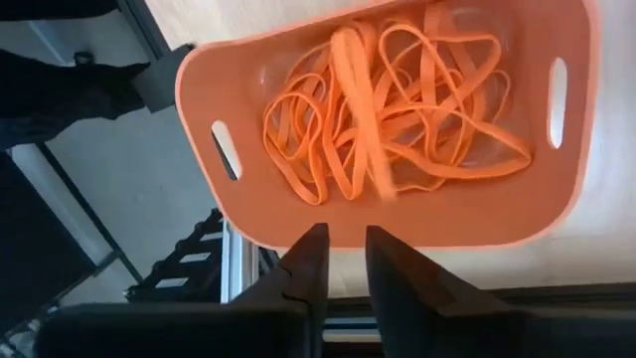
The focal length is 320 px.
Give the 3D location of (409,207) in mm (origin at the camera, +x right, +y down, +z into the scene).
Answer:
(47, 13, 167)

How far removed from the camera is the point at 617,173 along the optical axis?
161 mm

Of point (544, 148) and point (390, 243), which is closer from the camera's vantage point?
point (390, 243)

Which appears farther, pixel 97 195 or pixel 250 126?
pixel 97 195

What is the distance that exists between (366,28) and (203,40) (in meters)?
0.107

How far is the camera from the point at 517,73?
0.145 m

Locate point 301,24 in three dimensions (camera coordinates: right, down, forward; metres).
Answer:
(-0.007, -0.066, 0.135)

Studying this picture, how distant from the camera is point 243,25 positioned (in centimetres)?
18.0

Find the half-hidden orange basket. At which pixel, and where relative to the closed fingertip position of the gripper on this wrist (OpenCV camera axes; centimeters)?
(398, 215), offset (3.0, -0.1, 5.5)

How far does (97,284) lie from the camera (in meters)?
2.087

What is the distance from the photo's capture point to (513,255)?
0.199 meters

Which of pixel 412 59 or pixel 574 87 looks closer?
pixel 574 87

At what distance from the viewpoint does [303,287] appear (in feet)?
0.208

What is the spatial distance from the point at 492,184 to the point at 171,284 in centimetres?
34.2

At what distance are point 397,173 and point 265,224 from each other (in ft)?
0.255

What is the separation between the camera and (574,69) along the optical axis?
10.2 cm

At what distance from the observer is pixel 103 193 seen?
5.317 feet

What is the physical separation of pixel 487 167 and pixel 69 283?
7.436ft
